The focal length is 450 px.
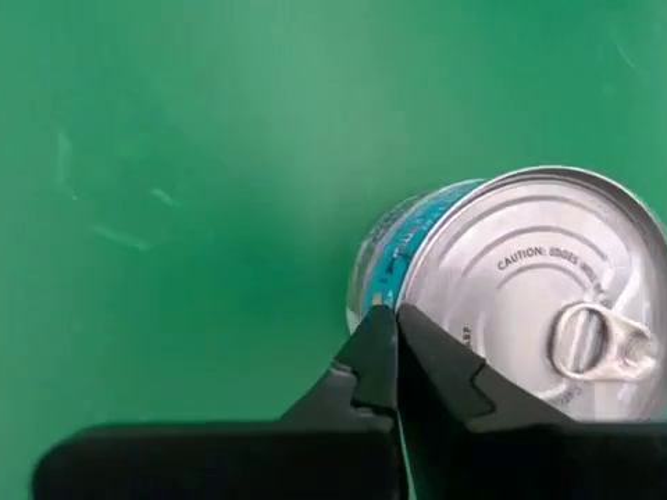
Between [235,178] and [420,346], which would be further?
[235,178]

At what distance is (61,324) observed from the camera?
14.6 centimetres

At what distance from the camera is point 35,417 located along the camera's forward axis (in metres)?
0.145

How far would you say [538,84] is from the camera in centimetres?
16.7

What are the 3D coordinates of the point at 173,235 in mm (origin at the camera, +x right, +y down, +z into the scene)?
(-52, -5, 150)

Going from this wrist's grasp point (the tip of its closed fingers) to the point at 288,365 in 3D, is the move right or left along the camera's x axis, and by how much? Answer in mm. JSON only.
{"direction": "left", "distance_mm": 32}

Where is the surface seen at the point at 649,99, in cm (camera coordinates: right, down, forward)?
(12.9, -6.1, 17.4)

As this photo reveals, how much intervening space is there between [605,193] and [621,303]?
0.028 m

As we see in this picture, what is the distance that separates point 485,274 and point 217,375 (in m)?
0.096

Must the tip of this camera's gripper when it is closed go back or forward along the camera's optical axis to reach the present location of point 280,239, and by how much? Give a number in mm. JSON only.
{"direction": "forward", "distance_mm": 46}

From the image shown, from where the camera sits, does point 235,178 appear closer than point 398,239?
No

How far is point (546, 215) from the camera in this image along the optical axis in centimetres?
10.8

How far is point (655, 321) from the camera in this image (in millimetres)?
110

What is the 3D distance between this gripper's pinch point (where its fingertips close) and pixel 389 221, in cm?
4.3

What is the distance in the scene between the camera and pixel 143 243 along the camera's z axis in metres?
0.148

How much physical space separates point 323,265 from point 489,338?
0.069 meters

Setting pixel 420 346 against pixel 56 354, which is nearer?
pixel 420 346

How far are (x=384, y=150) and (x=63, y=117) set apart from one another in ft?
0.336

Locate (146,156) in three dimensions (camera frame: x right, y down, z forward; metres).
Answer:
(-0.059, -0.030, 0.147)

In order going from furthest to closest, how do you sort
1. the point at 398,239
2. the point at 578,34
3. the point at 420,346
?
the point at 578,34 > the point at 398,239 > the point at 420,346

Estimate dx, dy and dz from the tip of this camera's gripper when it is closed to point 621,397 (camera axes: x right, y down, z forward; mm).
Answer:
(56, 19, 2)

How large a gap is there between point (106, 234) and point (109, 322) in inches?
1.11

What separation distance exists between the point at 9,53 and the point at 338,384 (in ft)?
0.480

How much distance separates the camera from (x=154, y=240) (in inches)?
5.85

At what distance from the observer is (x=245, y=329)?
6.07 inches

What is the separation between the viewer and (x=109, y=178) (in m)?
0.146

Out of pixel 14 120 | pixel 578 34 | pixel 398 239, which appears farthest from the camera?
pixel 578 34
